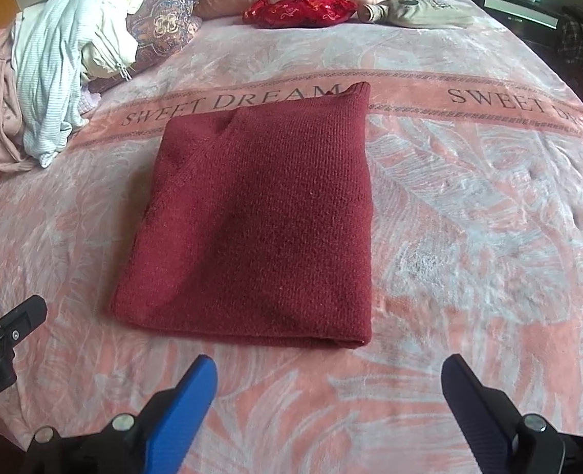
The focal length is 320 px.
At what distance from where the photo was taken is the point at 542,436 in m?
0.048

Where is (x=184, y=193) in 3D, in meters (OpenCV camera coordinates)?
(-0.094, -0.040, 0.263)

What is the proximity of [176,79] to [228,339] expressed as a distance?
539 mm

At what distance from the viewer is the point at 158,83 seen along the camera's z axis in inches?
22.25

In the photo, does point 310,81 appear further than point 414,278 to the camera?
Yes

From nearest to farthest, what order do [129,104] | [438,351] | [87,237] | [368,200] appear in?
1. [438,351]
2. [368,200]
3. [87,237]
4. [129,104]

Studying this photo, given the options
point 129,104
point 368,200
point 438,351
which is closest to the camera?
point 438,351

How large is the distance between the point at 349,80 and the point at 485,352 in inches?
16.08

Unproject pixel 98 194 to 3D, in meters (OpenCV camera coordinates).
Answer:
(-0.284, -0.071, 0.395)

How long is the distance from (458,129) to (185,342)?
39.3 centimetres

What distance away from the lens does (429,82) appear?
0.413m

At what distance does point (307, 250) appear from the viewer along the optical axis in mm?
226

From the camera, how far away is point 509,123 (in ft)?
1.137

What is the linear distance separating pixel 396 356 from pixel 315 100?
0.274 m

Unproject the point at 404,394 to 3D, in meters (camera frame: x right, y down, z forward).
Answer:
(0.082, 0.116, 0.199)

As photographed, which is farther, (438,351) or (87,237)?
(87,237)

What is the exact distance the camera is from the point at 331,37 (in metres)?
0.551

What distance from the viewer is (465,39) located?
0.511m

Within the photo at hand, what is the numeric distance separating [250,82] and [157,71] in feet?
1.001

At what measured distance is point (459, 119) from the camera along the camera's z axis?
356 mm

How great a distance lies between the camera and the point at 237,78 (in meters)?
0.502

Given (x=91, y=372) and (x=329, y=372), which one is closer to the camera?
(x=329, y=372)

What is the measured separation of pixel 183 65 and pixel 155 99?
0.137m
